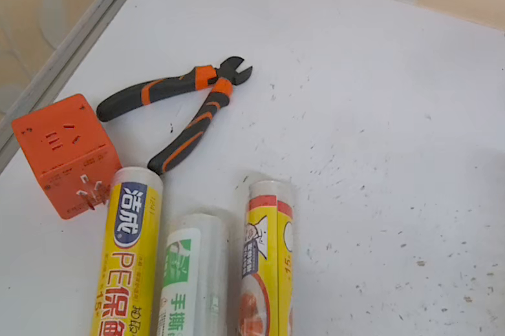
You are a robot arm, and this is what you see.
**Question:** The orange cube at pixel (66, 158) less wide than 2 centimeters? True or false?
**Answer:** false

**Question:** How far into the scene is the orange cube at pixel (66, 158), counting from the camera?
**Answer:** 32.2 centimeters

